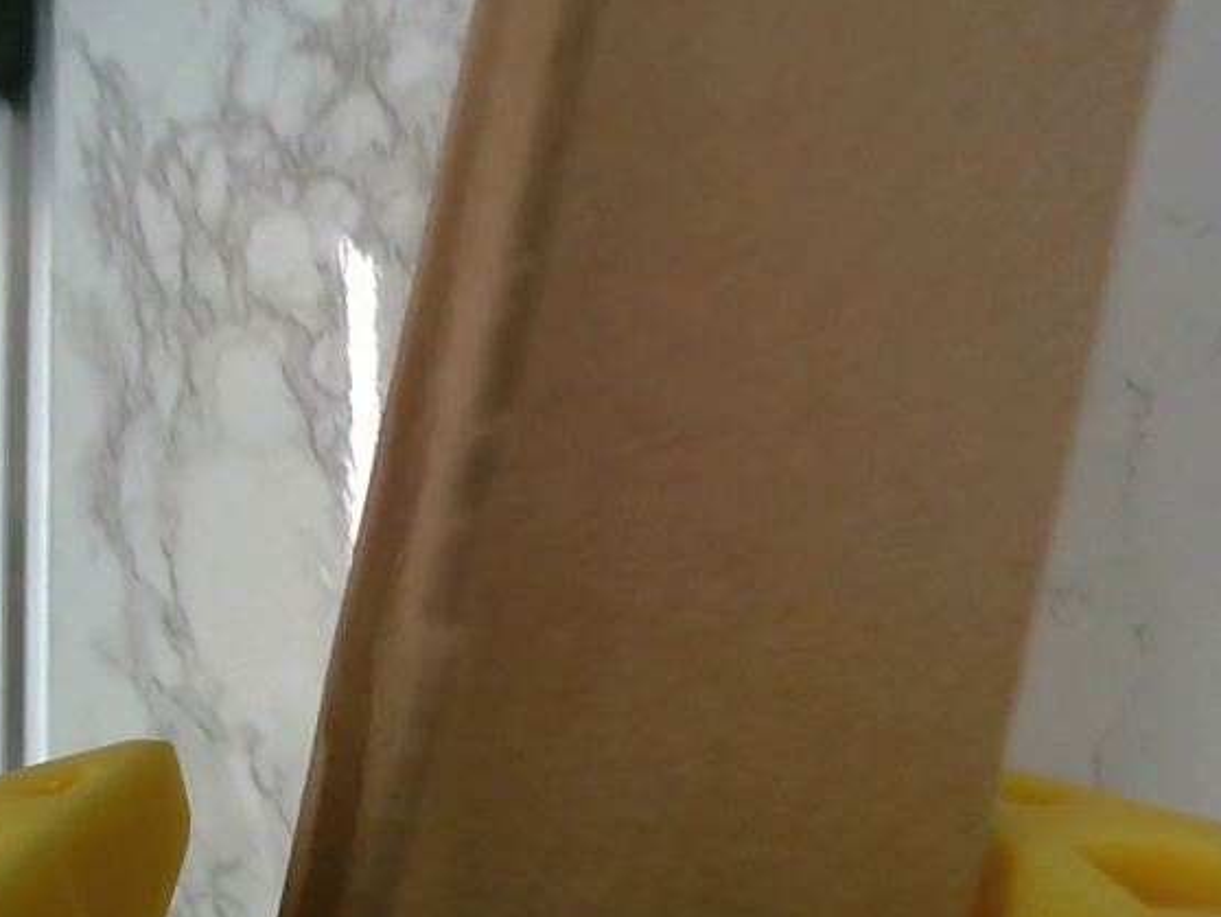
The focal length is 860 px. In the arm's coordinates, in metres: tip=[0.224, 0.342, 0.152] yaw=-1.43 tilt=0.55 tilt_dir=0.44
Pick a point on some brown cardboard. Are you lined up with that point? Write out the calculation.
Brown cardboard: pixel (773, 727)
Where the gripper would land: (532, 788)
Gap right in the picture: about 0.024 m
Gap up in the picture: about 0.012 m
Picture right, in the arm's axes = (cos(yaw), sin(yaw)) = (cos(-1.43), sin(-1.43)) = (0.140, -0.990)
Picture up, in the arm's axes = (-sin(yaw), cos(yaw)) = (0.990, 0.140)
Move = gap right * picture right + gap up * picture up = 0.024 * (0.140, -0.990) + 0.012 * (0.990, 0.140) = (0.015, -0.022) m
Goal = tip + move = (0.224, 0.342) + (0.015, -0.022) = (0.239, 0.320) m
Distance to move = sqrt(0.015^2 + (-0.022)^2) = 0.027 m
Lined up (within 0.02 m)? 0.027 >= 0.02, so no
